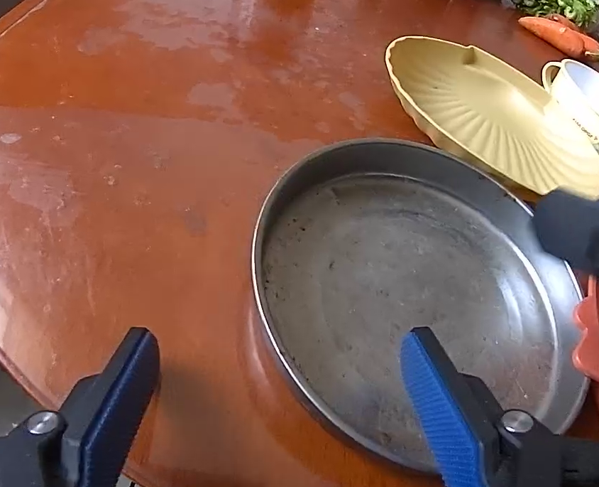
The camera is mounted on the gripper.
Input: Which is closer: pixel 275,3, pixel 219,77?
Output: Pixel 219,77.
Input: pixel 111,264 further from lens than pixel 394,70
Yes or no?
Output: No.
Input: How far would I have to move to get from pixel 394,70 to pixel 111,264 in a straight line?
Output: ~0.182 metres.
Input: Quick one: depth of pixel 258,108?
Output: ~0.213 metres.
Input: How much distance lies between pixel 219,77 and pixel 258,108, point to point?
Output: ~0.032 metres.
